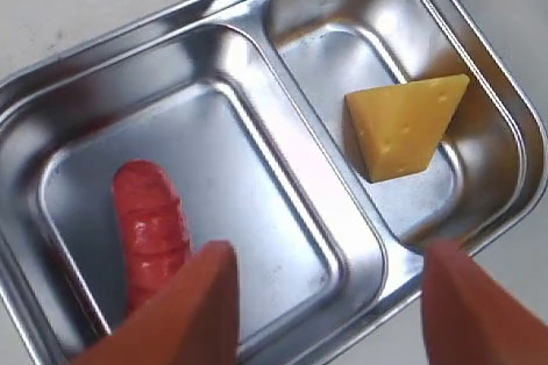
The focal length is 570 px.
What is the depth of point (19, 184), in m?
0.242
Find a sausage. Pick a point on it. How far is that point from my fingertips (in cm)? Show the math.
Where the fingertips would meet: at (332, 285), depth ≈ 12.0 cm
Sausage: at (154, 229), depth ≈ 24.1 cm
Forward = object depth - fingertip depth = 24.1 - 12.0 = 12.1 cm
Right of the fingertips ≈ -7.3 cm
Down from the fingertips ≈ 0.9 cm
Total distance = √(forward² + right² + down²) = √(12.1² + (-7.3)² + 0.9²) = 14.2 cm
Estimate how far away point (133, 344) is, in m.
0.078
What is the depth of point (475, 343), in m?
0.088
